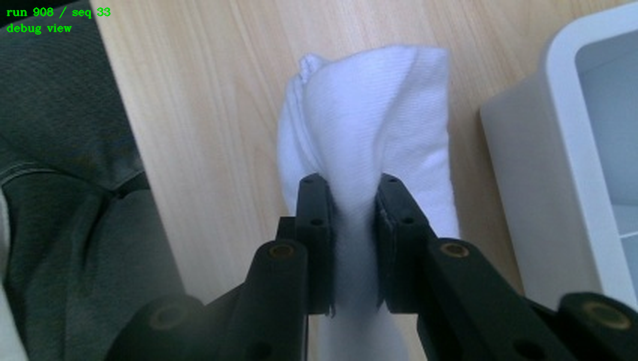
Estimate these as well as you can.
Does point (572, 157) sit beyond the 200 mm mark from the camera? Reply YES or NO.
NO
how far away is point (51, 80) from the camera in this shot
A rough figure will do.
Around 281 mm.
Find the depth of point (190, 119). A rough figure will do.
I'd say 197 mm.
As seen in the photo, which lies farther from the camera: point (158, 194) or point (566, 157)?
I'd go with point (158, 194).
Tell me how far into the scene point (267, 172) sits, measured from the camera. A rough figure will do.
Point (267, 172) sits about 195 mm away.
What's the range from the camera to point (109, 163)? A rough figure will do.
About 307 mm.
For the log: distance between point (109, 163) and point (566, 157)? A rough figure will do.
They're about 344 mm apart.
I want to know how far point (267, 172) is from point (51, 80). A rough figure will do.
It's about 232 mm.
